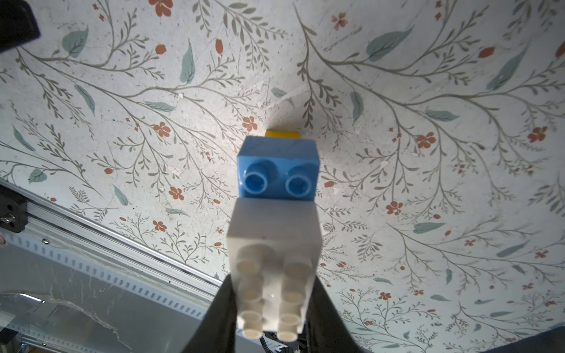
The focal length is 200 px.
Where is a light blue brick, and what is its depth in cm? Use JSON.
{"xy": [278, 169], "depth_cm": 7.8}
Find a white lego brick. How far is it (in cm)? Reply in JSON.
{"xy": [273, 241], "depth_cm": 6.5}
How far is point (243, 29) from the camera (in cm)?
15.3
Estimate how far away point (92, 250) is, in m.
0.30
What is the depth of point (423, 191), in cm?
21.0
